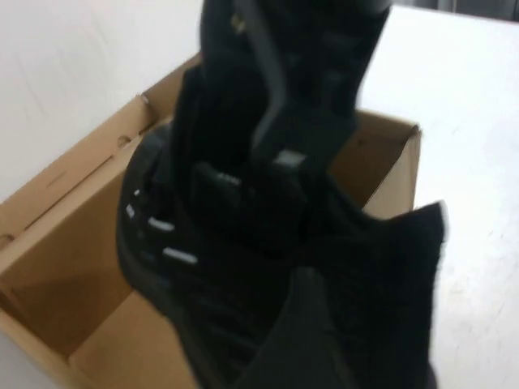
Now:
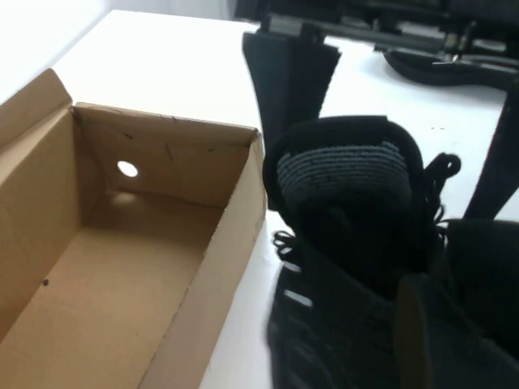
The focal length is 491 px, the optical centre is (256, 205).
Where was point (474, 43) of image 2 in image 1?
moved
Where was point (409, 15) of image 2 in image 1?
moved
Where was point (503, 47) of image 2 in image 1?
moved
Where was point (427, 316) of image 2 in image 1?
on the gripper
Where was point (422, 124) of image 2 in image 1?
out of view
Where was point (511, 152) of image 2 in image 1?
moved
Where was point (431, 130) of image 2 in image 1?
out of view
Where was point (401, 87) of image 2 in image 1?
out of view
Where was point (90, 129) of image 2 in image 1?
hidden
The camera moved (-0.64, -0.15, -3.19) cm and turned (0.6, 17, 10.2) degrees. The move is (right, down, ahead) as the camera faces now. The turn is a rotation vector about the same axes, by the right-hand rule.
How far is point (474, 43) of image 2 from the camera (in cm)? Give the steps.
Same point in image 1: it moved, so can't triangulate
Depth ≈ 18.0 cm
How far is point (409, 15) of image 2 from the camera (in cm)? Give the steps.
Same point in image 1: it moved, so can't triangulate
Depth ≈ 18.8 cm
